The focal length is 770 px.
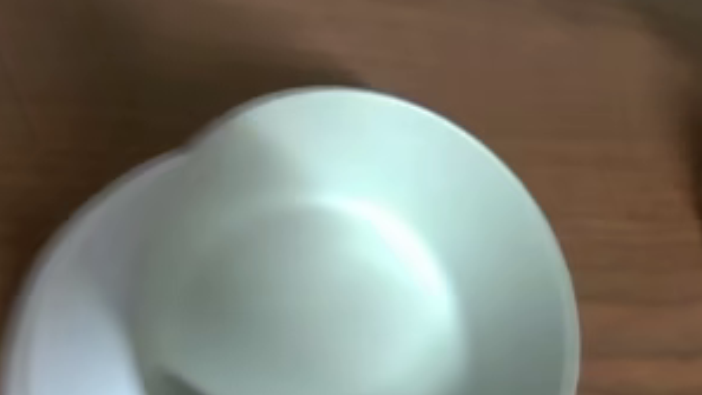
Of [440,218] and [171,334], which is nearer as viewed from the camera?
[171,334]

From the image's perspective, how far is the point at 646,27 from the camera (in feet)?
1.313

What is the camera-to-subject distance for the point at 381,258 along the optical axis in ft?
0.799

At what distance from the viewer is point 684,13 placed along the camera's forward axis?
16.45 inches

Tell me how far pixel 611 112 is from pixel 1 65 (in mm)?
258

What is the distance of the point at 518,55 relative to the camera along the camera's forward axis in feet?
1.168

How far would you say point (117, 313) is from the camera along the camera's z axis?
21.2 cm

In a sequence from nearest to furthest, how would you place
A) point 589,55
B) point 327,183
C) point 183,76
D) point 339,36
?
point 327,183
point 183,76
point 339,36
point 589,55

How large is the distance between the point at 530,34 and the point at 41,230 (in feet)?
0.755

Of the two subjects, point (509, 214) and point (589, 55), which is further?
point (589, 55)

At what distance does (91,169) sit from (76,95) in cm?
2.6

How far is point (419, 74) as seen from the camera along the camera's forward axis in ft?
1.078

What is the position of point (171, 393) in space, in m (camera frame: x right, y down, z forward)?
(-0.046, 0.051, 0.203)

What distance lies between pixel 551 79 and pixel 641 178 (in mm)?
65

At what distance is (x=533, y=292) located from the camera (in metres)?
0.220

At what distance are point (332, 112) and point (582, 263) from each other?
6.53 inches

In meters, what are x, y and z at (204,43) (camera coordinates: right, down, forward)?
(-0.052, -0.055, 0.296)

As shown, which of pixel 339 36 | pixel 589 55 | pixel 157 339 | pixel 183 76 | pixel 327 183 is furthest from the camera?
pixel 589 55

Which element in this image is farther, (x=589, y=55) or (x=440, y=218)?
(x=589, y=55)

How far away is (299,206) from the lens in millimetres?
233

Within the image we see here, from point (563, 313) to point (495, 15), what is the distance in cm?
18.9

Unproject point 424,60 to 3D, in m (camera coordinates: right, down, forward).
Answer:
(0.032, -0.058, 0.332)

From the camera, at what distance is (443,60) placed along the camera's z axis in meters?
0.337
